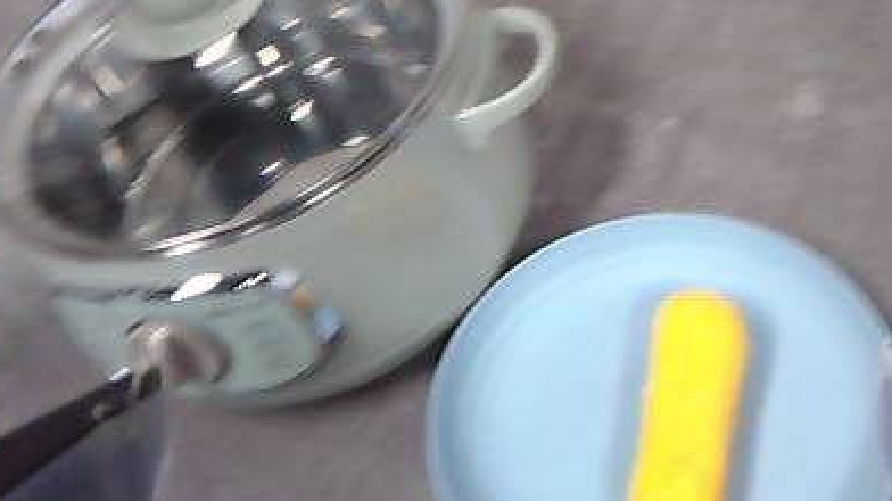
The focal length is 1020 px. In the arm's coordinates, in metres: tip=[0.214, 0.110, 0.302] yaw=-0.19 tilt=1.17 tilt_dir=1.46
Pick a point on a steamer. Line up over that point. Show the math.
Steamer: at (381, 224)
Going straight down, the gripper lands: below the image
Error right in the image ~ -0.095 m
Error up in the image ~ 0.214 m
Image right, in the arm's axes = (cos(yaw), sin(yaw)) = (cos(-0.19), sin(-0.19)) = (0.982, -0.189)
Image up, in the arm's axes = (-sin(yaw), cos(yaw)) = (0.189, 0.982)
Move = error right * image right + error up * image up = -0.095 * (0.982, -0.189) + 0.214 * (0.189, 0.982) = (-0.053, 0.228) m
New position = tip + move = (0.214, 0.110) + (-0.053, 0.228) = (0.161, 0.338) m
Distance to move = sqrt((-0.053)**2 + 0.228**2) = 0.234 m
Already lined up (within 0.02 m)? 0.234 >= 0.02, so no
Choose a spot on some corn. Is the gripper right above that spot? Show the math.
Corn: at (686, 438)
Going straight down, the gripper lands: below the image
Error right in the image ~ 0.018 m
Error up in the image ~ 0.142 m
Image right, in the arm's axes = (cos(yaw), sin(yaw)) = (cos(-0.19), sin(-0.19)) = (0.982, -0.189)
Image up, in the arm's axes = (-sin(yaw), cos(yaw)) = (0.189, 0.982)
Move = error right * image right + error up * image up = 0.018 * (0.982, -0.189) + 0.142 * (0.189, 0.982) = (0.045, 0.136) m
New position = tip + move = (0.214, 0.110) + (0.045, 0.136) = (0.259, 0.246) m
Distance to move = sqrt(0.045**2 + 0.136**2) = 0.143 m
Lined up (within 0.02 m)? 0.143 >= 0.02, so no
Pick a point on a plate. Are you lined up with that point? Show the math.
Plate: at (515, 449)
Going straight down, the gripper lands: below the image
Error right in the image ~ -0.058 m
Error up in the image ~ 0.166 m
Image right, in the arm's axes = (cos(yaw), sin(yaw)) = (cos(-0.19), sin(-0.19)) = (0.982, -0.189)
Image up, in the arm's axes = (-sin(yaw), cos(yaw)) = (0.189, 0.982)
Move = error right * image right + error up * image up = -0.058 * (0.982, -0.189) + 0.166 * (0.189, 0.982) = (-0.026, 0.174) m
New position = tip + move = (0.214, 0.110) + (-0.026, 0.174) = (0.188, 0.284) m
Distance to move = sqrt((-0.026)**2 + 0.174**2) = 0.176 m
Lined up (within 0.02 m)? 0.176 >= 0.02, so no
